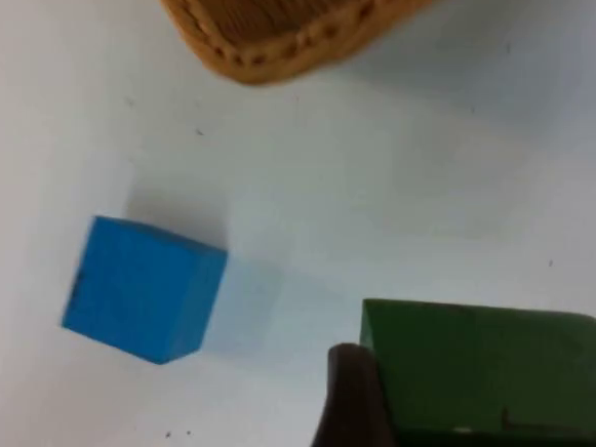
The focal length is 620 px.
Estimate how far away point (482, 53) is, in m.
0.275
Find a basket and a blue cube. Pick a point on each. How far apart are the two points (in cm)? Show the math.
Basket: at (264, 18), depth: about 28.0 cm
Blue cube: at (148, 280), depth: about 25.5 cm
Difference across the image: about 12.4 cm
Depth difference = 28.0 - 25.5 = 2.5 cm
Distance = sqrt(difference across the image^2 + depth difference^2) = sqrt(12.4^2 + 2.5^2) = 12.6 cm
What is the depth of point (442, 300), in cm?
27.6
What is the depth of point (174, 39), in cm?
30.9
